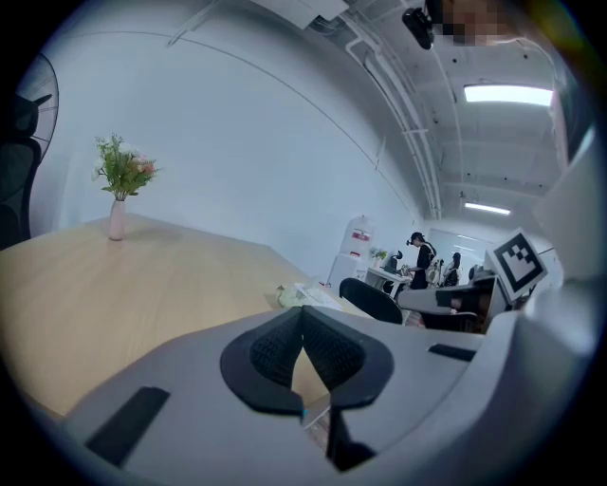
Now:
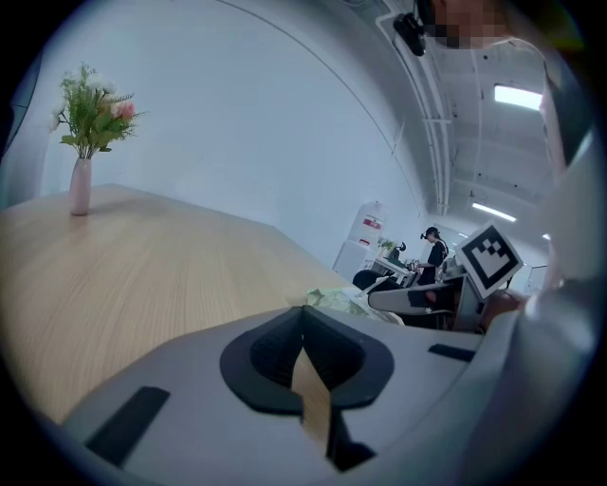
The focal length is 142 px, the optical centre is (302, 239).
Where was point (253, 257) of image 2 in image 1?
[245, 269]
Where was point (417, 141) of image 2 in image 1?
[402, 153]
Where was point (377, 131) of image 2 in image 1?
[358, 151]
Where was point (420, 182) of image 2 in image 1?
[410, 191]
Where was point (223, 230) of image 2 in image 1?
[224, 250]
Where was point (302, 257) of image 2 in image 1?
[286, 269]
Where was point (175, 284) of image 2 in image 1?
[195, 282]
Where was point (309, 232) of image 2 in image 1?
[301, 248]
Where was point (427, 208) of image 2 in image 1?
[421, 215]
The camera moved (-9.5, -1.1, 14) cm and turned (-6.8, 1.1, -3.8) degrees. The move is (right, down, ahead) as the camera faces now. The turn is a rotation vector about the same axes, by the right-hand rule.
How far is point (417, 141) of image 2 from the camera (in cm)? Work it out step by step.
In image 1: (402, 153)
Lens distortion: too large to triangulate
Estimated depth ≈ 182.4 cm
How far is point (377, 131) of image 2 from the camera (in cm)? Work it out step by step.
In image 1: (358, 151)
Lens distortion: too large to triangulate
Estimated depth ≈ 121.2 cm
